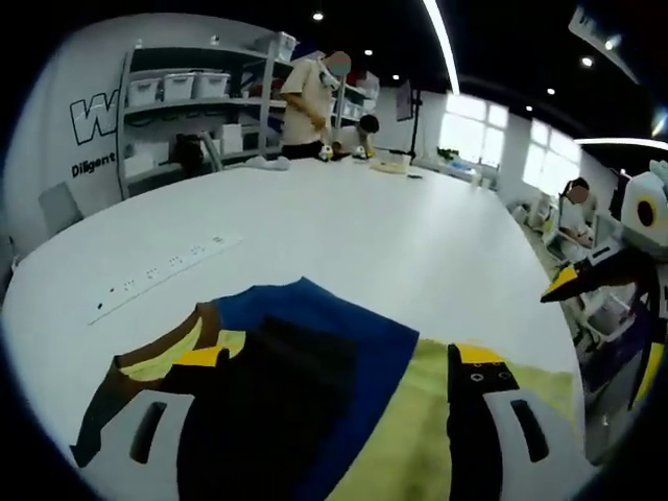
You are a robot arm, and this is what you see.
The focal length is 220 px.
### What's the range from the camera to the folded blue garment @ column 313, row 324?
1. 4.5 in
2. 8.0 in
2

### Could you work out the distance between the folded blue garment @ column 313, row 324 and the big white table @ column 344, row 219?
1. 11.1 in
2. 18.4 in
1

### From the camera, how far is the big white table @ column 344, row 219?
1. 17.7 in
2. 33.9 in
1

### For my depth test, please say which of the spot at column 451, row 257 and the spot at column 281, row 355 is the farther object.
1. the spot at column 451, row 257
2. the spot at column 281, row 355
1

